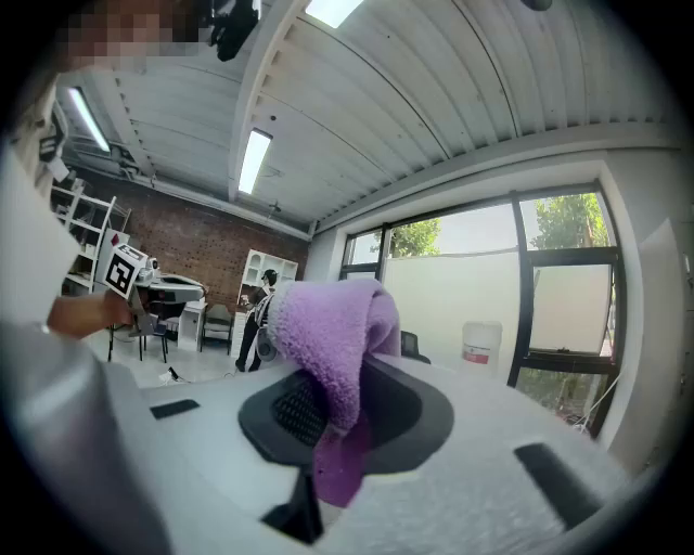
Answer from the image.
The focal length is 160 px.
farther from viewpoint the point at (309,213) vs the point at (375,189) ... The point at (309,213)
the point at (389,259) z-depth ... 7.7 ft
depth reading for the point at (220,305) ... 8.9 ft
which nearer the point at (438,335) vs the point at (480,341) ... The point at (480,341)
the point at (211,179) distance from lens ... 7.2 ft
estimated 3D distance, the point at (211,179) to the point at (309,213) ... 6.5 ft
